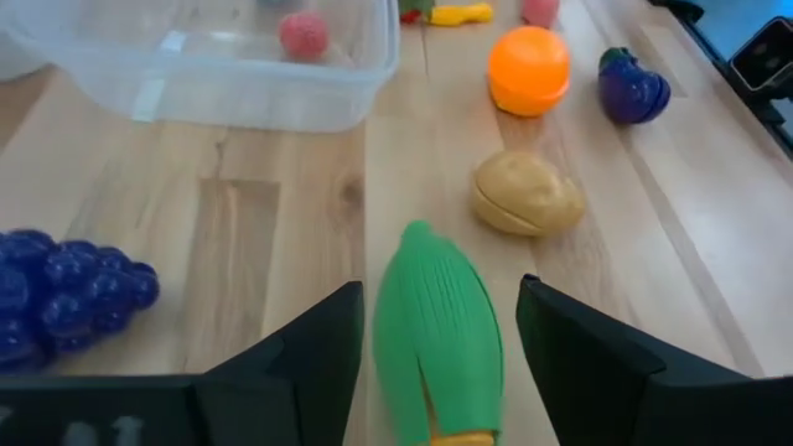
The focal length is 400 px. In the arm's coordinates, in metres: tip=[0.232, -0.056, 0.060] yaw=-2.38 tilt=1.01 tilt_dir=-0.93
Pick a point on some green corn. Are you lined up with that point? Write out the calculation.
Green corn: pixel (436, 337)
Spot straight below the gripper: (414, 338)
Offset right in the image ≈ 0.006 m
Offset up in the image ≈ -0.001 m
Image right, in the arm's axes = (cos(yaw), sin(yaw)) = (cos(-2.38), sin(-2.38)) = (-0.724, -0.690)
Image up, in the arm's axes = (-sin(yaw), cos(yaw)) = (0.690, -0.724)
Move = offset right · image right + offset up · image up = 0.006 · (-0.724, -0.690) + (-0.001) · (0.690, -0.724) = (-0.005, -0.003) m
Target = tip + move = (0.232, -0.056) + (-0.005, -0.003) = (0.227, -0.059) m
Length of the move = √((-0.005)² + (-0.003)²) = 0.006 m
Lined up (within 0.02 m)? 0.006 < 0.02, so yes
